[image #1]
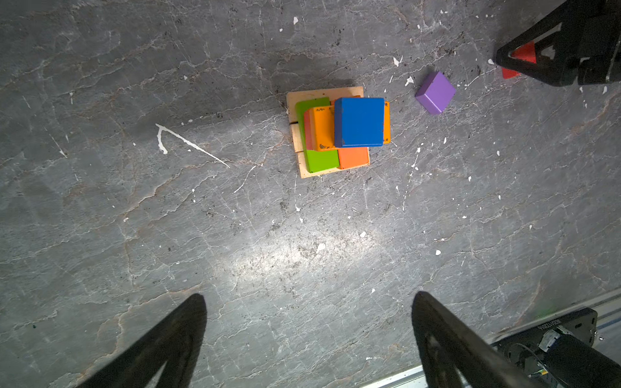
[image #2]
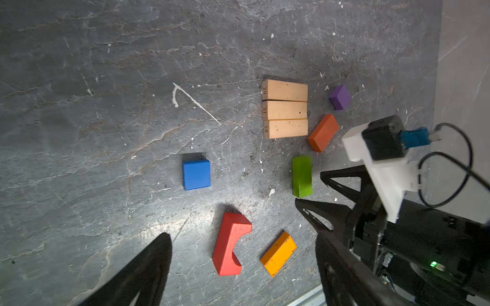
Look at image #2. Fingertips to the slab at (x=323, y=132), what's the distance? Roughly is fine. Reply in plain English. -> approx 25 cm
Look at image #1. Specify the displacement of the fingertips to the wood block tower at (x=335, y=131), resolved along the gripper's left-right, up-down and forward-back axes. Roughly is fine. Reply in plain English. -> 2 cm right, 5 cm up and 9 cm forward in the gripper frame.
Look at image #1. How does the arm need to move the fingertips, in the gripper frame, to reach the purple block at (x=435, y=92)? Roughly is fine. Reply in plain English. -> 14 cm right, 6 cm up and 18 cm forward, relative to the hand.
